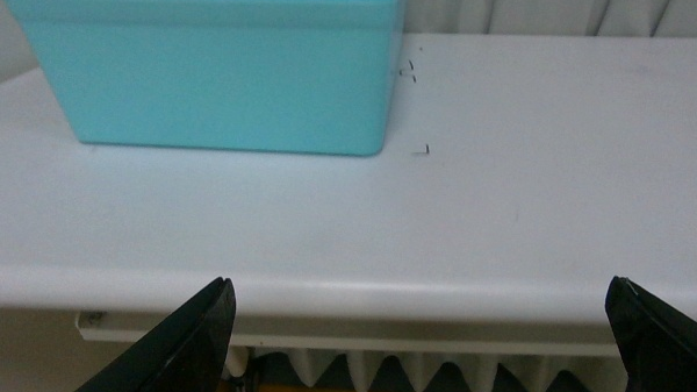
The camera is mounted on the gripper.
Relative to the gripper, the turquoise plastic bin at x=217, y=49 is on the left.
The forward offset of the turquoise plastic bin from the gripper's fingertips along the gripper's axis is 0.243 meters.
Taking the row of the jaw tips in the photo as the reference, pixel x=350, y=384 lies below it.
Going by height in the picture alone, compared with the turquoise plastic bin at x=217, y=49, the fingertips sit lower.
